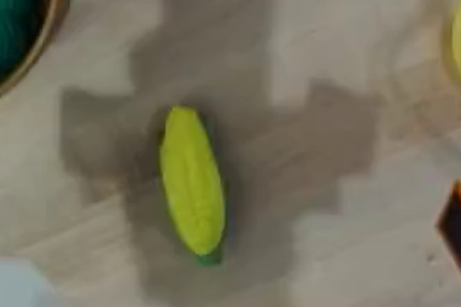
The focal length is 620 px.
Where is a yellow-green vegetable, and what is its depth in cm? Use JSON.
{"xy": [188, 169], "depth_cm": 34.5}
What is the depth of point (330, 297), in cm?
39.3
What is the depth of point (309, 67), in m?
0.370
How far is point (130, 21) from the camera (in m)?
0.362
